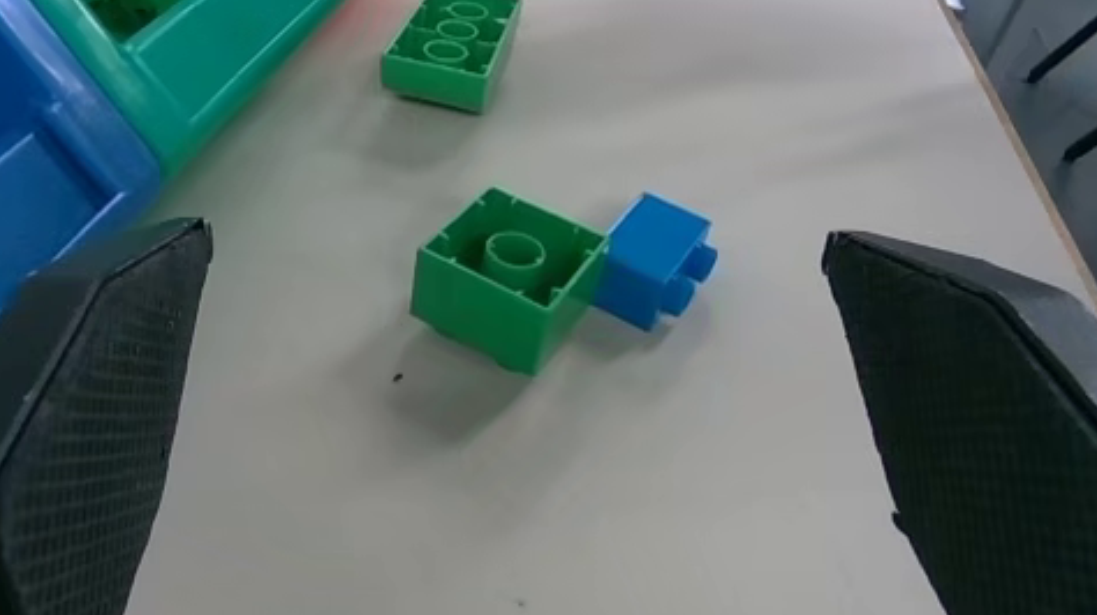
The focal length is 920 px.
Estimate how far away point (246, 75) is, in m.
0.23
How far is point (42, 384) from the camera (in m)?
0.06
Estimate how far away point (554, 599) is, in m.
0.16
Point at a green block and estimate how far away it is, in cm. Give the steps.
Position in the image: (510, 273)
Edge pixels: (436, 238), (581, 316)
Apparent span = sqrt((581 - 436)^2 + (316 - 238)^2) = 165 px
Actual span: about 3.6 cm
Depth = focal length * actual span / apparent span = 920 * 3.6 / 165 = 20.1 cm
